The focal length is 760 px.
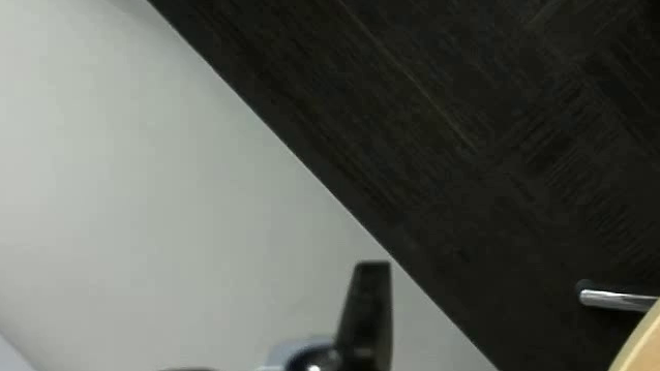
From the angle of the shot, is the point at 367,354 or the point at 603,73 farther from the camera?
the point at 603,73

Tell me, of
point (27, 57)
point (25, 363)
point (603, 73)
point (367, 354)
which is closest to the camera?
point (367, 354)

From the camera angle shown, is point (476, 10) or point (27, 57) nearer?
point (27, 57)

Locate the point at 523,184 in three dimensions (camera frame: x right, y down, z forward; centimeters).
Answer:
(33.3, -0.2, 127.2)

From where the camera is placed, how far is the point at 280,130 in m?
1.352

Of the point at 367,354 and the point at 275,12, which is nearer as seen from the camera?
the point at 367,354

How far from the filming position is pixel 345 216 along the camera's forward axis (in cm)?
123.6

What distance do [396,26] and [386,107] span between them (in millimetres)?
137

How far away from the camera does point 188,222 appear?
33.30 inches

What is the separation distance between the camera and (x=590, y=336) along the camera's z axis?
4.223 ft

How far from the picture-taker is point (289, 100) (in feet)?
4.391

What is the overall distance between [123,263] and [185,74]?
533 millimetres

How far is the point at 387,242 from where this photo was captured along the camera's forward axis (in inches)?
52.75

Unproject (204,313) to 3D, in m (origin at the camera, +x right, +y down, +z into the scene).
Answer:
(-0.115, 0.121, 0.738)

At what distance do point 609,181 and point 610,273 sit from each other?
163 mm

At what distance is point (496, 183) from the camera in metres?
1.282

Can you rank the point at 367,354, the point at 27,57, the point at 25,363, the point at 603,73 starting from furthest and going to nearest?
the point at 603,73 > the point at 27,57 > the point at 25,363 > the point at 367,354

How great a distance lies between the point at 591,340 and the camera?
1.288 metres

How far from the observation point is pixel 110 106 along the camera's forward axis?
0.918 meters

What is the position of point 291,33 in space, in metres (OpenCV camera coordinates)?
(-0.062, -0.257, 1.319)

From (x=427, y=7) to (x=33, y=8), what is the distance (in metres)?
0.591

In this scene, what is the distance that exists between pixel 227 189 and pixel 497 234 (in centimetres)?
52.9

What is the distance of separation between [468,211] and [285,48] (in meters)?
0.419
